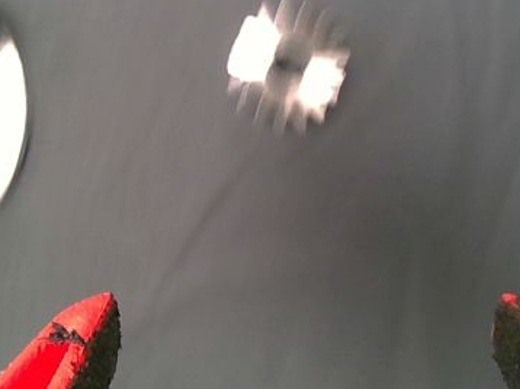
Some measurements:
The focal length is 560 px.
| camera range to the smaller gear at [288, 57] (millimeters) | 269 |
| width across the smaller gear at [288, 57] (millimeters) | 55 |
